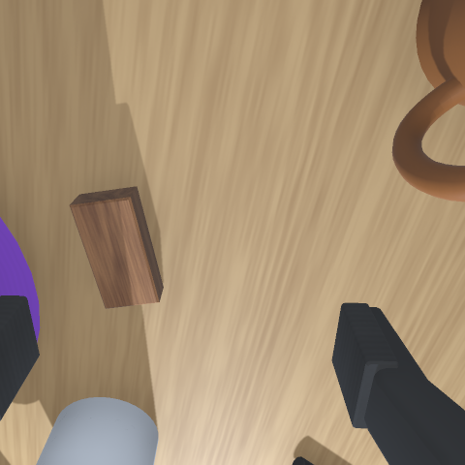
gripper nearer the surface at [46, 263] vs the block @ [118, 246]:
the block @ [118, 246]
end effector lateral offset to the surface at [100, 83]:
4.5 cm to the left
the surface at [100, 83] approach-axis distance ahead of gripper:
10.1 cm
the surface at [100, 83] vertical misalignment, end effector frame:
5.4 cm up
